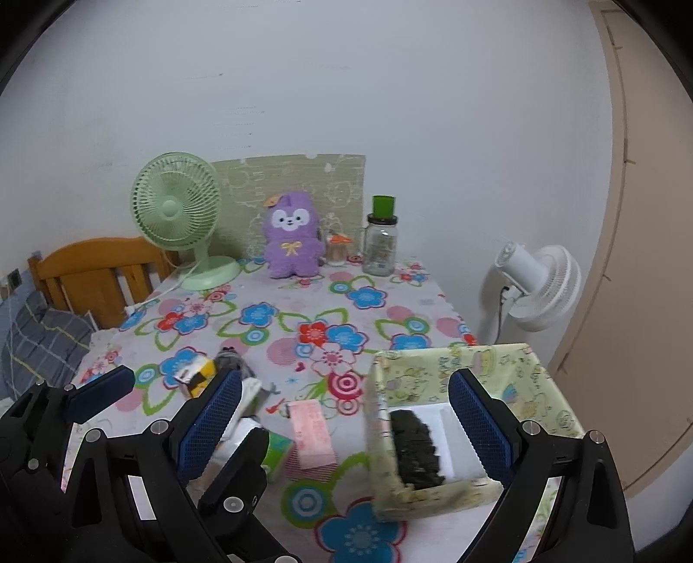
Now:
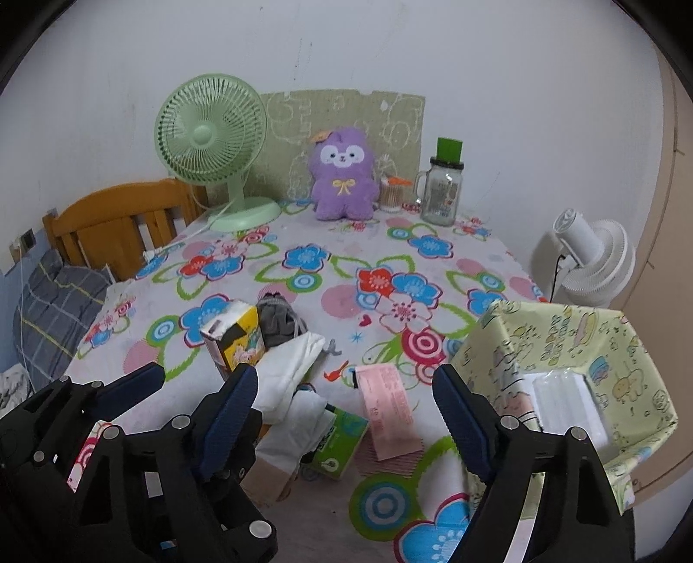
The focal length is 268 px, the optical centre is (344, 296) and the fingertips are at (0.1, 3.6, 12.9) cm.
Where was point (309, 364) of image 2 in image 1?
[248, 401]
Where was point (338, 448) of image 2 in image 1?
[270, 459]
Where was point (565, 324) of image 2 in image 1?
[457, 362]
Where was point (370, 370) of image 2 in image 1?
[299, 404]
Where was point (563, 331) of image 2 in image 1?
[456, 368]
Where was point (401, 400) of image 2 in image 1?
[321, 426]
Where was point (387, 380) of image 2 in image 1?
[311, 412]
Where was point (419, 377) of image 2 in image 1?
[339, 409]
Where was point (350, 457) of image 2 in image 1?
[278, 466]
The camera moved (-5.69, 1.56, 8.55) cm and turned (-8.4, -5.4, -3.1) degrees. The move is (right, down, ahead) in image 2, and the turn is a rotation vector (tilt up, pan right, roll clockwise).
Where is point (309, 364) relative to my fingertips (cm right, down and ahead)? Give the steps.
Match in image 1: (248, 401)
Lens distortion: too large to triangulate
Depth ≈ 20.7 cm
Right of the camera ≈ -2.8 cm
Down from the camera ≈ 5.4 cm
From the fingertips = (right, down, depth) - fingertips = (-2.8, 5.4, 20.7) - (0.1, 3.6, 12.9) = (-2.9, 1.8, 7.8) cm
Would closing now pinch that exact spot? no
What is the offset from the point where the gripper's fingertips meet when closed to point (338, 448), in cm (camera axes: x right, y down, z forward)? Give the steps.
Match in image 1: (270, 459)
Lens distortion: too large to triangulate
Depth ≈ 17.1 cm
Right of the camera ≈ -0.4 cm
Down from the camera ≈ 11.0 cm
From the fingertips = (right, down, depth) - fingertips = (-0.4, 11.0, 17.1) - (0.1, 3.6, 12.9) = (-0.5, 7.4, 4.2) cm
Would closing now pinch that exact spot? no
